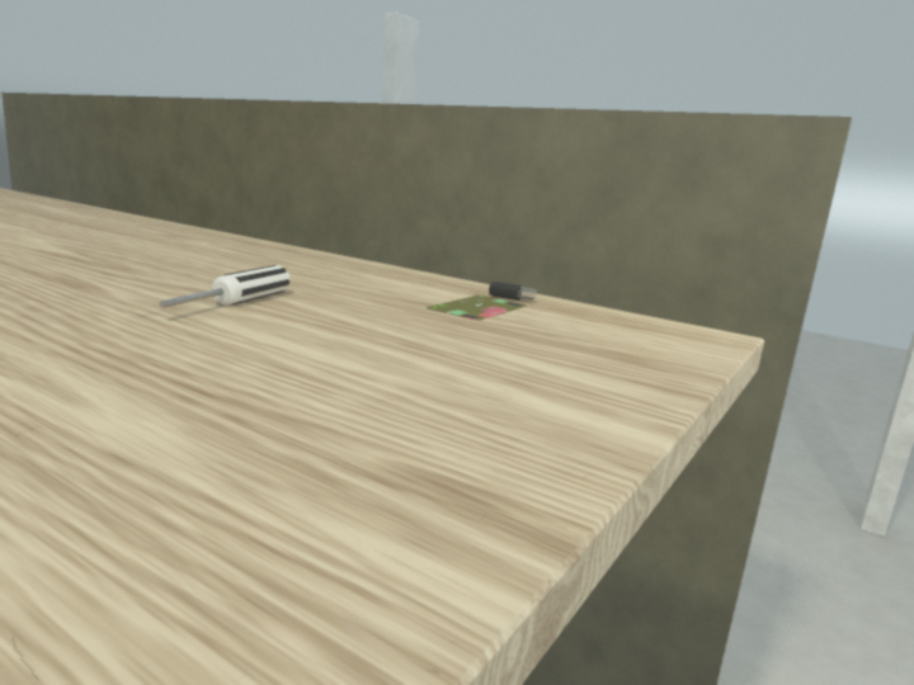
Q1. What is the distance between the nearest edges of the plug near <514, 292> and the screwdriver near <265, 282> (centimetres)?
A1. ~18.4 cm

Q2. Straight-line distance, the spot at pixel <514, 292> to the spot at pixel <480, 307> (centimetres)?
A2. ~5.4 cm

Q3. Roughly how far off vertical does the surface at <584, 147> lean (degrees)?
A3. ~0 degrees

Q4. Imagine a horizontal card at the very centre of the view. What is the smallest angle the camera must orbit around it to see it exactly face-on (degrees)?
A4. ~74 degrees

